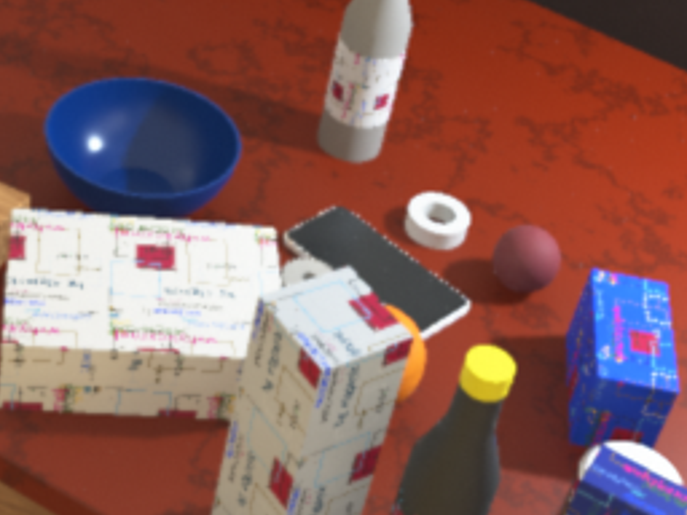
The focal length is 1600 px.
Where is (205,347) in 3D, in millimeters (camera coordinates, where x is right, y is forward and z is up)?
(-100, 1159, -65)

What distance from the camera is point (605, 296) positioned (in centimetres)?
127.4

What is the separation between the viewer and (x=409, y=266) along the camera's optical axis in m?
1.362

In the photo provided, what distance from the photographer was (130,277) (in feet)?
3.934

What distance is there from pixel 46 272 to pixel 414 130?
468 millimetres

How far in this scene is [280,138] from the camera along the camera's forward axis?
1.479 metres

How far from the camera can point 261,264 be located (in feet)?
4.064

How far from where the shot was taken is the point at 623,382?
1203mm

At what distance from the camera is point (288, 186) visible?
1427 mm

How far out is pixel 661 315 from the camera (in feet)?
4.165

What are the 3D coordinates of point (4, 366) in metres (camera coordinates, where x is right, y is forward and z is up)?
(-0.241, 1.138, -0.077)

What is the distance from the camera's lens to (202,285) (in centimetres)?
120.8

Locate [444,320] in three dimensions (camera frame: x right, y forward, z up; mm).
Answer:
(83, 1319, -52)
